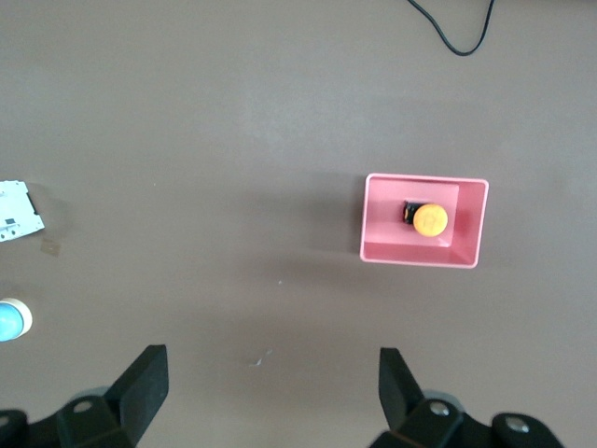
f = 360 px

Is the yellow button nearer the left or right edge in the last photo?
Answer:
right
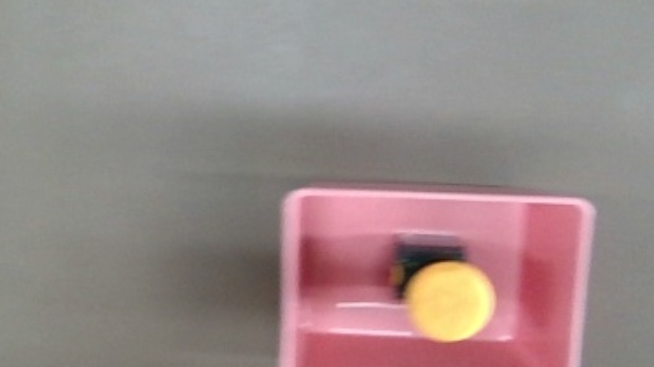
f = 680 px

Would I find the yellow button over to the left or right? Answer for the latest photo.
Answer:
right
